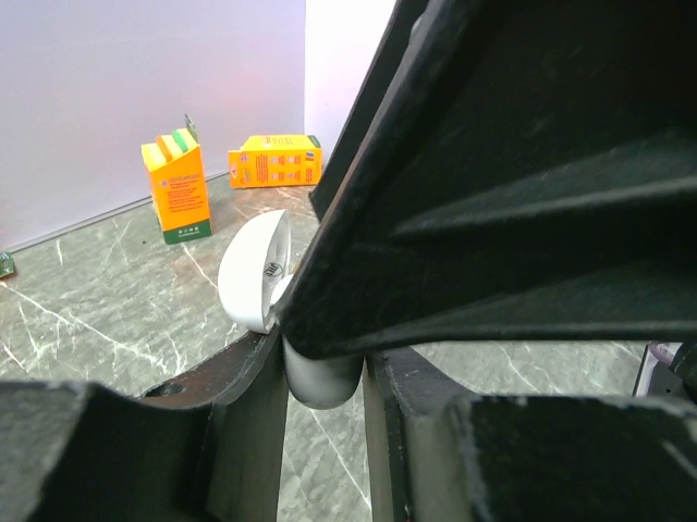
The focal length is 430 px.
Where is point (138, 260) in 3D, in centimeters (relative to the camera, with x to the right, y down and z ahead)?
(-28.3, -0.4, 57.6)

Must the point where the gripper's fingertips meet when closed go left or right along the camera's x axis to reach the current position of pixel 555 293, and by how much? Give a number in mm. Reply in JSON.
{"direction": "right", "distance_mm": 41}

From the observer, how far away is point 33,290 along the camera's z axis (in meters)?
0.514

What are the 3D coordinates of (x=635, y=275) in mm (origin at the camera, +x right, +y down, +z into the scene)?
(45, 2, 66)

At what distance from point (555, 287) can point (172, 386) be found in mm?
70

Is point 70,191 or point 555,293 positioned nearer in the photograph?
point 555,293

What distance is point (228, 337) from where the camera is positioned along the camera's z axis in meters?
0.475

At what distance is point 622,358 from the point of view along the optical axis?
490mm

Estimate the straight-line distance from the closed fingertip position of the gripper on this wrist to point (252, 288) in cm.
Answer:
5.2

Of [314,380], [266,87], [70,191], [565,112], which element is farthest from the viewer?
[266,87]

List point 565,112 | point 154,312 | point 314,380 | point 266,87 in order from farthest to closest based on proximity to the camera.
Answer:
point 266,87
point 154,312
point 314,380
point 565,112

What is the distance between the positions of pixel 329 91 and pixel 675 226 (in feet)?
2.795

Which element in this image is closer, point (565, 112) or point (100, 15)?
point (565, 112)

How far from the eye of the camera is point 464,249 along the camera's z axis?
0.230ft

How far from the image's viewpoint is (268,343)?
10.6cm

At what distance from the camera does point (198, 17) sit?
2.145 feet

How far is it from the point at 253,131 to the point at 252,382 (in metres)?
0.816

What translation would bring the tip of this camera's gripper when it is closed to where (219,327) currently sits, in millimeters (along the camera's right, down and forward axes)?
(-140, 56, 337)

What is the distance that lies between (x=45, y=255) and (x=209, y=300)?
0.252 meters

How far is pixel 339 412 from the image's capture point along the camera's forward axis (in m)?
0.407

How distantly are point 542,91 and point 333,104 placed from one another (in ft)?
2.776

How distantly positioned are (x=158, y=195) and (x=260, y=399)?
1.773ft

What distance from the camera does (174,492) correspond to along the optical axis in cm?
5.5

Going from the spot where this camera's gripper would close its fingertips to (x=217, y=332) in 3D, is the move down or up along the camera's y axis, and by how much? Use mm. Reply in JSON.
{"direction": "down", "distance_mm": 60}

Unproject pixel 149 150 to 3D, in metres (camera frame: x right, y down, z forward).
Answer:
(-0.266, -0.152, 0.570)

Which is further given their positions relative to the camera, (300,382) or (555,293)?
(300,382)

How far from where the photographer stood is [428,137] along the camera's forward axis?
60 millimetres
